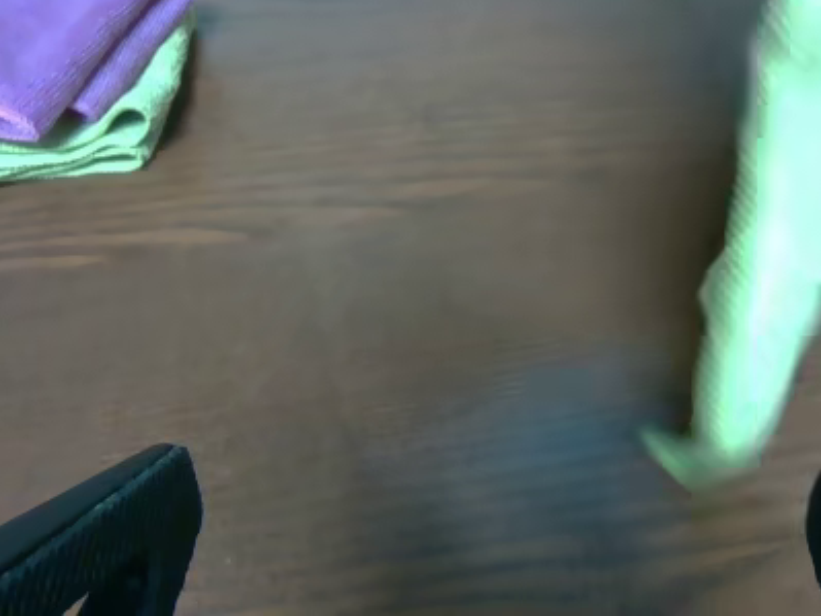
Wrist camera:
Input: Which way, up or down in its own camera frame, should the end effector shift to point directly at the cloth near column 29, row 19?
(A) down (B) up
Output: B
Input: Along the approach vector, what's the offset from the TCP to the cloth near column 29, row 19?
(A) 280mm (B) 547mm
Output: A
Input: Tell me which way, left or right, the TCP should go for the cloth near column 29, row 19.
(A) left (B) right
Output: A
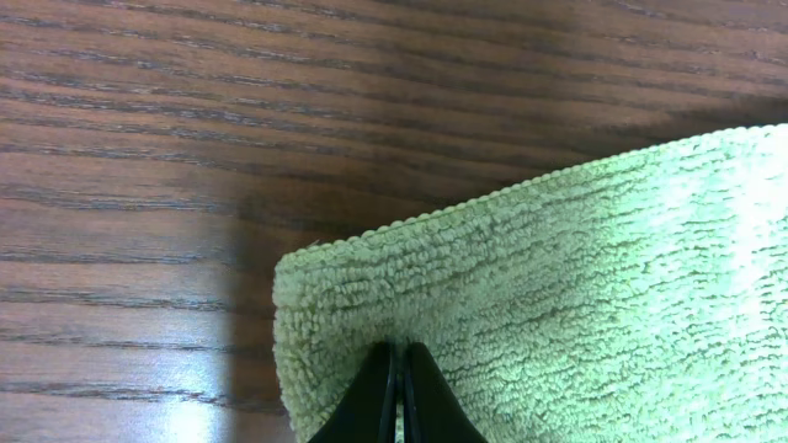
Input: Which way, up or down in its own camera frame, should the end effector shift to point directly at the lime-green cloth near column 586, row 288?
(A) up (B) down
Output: A
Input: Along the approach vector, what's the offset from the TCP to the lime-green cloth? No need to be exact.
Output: 10mm
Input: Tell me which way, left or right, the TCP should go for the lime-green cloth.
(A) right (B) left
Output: A
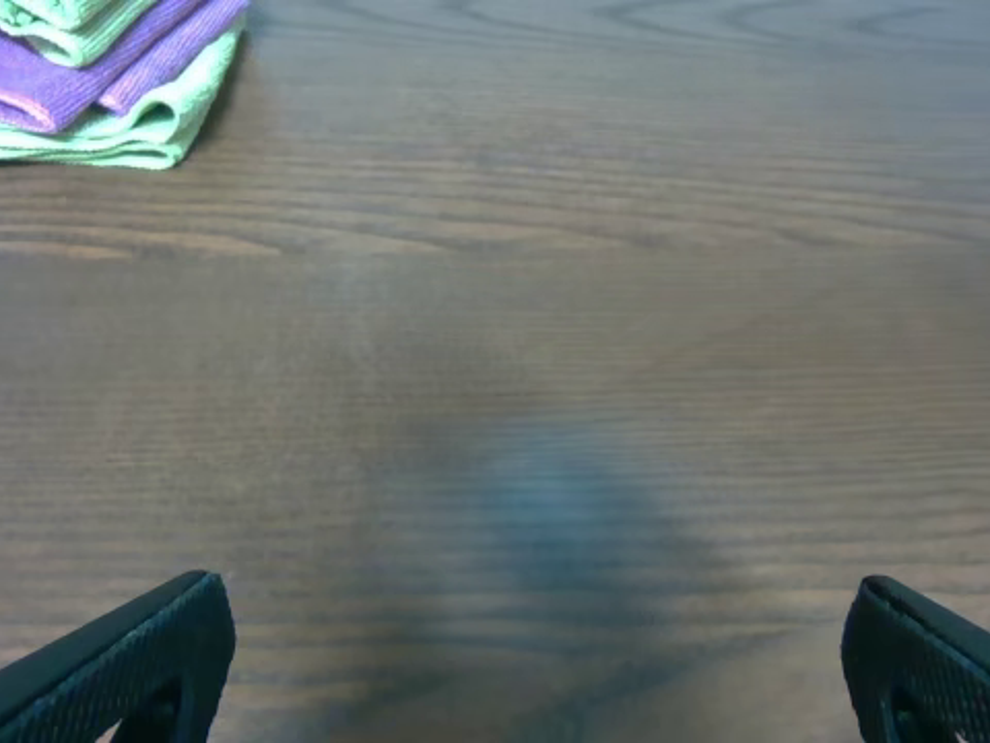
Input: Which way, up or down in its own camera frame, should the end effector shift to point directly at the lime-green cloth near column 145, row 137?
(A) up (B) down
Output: A
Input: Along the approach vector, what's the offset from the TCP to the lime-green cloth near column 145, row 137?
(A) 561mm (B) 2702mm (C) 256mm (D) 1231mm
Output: C
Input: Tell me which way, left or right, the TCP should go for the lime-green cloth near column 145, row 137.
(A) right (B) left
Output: B
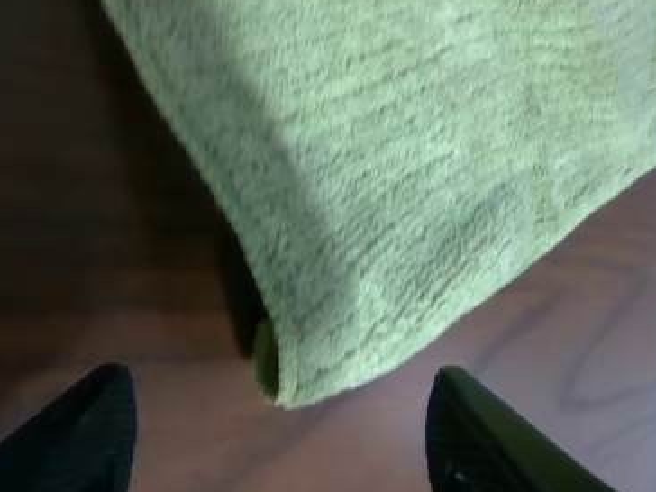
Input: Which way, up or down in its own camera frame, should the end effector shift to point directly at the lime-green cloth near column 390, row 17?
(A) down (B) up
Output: B
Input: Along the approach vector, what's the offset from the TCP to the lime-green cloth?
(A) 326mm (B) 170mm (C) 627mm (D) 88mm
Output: D
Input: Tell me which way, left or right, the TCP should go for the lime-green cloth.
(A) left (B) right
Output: B
